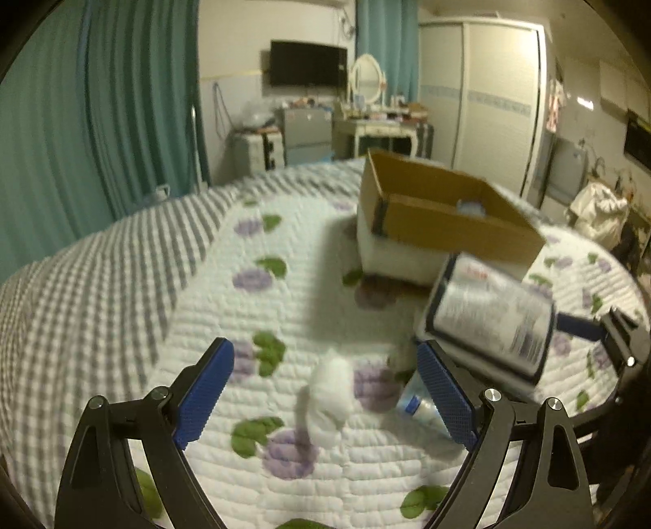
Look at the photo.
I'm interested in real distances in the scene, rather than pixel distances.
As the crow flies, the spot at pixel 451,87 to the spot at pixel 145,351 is 291.9 cm.
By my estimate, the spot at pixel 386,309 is 25.8 cm from the camera.
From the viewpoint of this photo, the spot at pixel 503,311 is 14.4 cm away.
